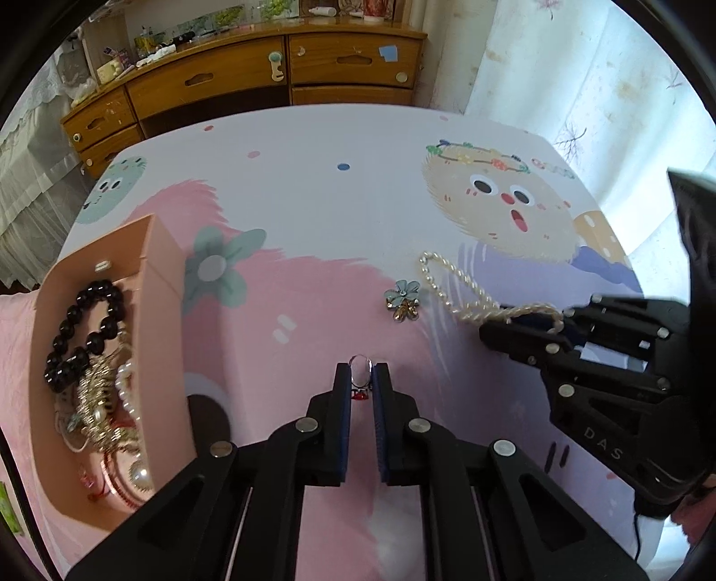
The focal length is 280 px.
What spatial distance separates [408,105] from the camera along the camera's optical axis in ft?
2.072

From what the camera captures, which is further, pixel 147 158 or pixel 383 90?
pixel 383 90

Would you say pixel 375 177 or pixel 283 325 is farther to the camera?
pixel 375 177

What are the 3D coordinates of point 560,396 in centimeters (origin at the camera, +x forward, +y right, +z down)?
(8.1, 7.9, 3.6)

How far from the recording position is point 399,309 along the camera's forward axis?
160mm

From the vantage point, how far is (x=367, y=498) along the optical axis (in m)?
0.116

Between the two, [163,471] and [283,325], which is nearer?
[163,471]

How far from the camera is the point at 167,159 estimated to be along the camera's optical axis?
22.6cm

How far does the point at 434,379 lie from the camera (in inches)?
5.73

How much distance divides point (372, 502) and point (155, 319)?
148 mm

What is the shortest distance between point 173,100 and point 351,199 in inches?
30.48

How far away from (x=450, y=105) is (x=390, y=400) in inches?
23.54

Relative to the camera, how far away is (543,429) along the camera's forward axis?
0.133 meters

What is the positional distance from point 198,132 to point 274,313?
0.280 m

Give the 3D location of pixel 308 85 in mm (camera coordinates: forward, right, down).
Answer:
(556, -130, -580)

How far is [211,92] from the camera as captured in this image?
50.9 centimetres

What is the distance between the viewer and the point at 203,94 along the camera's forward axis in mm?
507

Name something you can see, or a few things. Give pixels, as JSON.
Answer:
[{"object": "ring", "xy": [360, 373]}]
